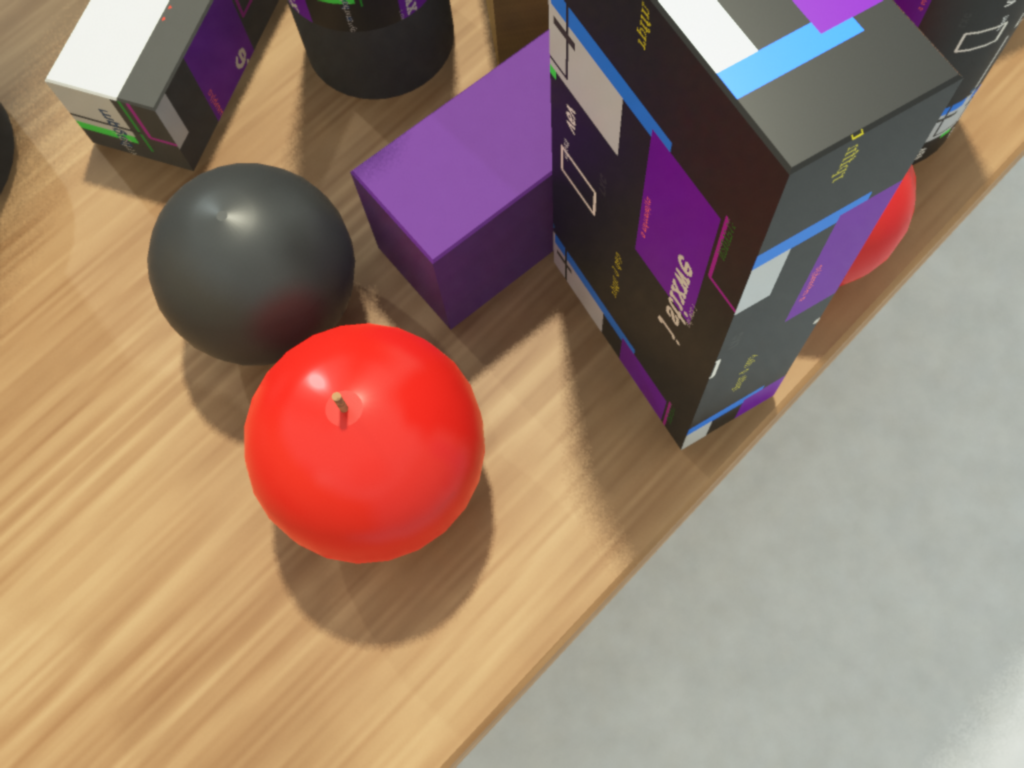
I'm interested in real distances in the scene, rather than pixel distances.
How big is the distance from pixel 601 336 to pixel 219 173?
0.456ft

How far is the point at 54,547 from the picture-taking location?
0.342 meters

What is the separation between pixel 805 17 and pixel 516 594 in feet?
0.669

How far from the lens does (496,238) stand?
1.079 ft

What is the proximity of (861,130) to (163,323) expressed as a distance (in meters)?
0.268

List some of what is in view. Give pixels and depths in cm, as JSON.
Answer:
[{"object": "ball", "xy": [250, 263], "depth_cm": 30.5}]

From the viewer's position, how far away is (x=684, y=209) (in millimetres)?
230

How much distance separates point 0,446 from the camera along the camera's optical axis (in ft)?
1.167

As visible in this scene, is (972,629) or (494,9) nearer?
(494,9)

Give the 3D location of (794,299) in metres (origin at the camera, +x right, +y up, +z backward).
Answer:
(0.070, 0.021, -0.252)

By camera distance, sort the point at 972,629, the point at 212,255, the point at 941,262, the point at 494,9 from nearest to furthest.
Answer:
the point at 212,255 < the point at 494,9 < the point at 972,629 < the point at 941,262

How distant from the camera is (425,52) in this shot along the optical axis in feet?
1.258

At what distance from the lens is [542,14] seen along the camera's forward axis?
1.190 feet

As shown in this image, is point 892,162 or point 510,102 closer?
point 892,162

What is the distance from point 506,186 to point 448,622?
0.462ft

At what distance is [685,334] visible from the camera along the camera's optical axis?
27.5 centimetres

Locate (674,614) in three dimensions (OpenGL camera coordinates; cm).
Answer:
(19.3, -27.4, -120.4)

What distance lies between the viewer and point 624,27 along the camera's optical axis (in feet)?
0.684
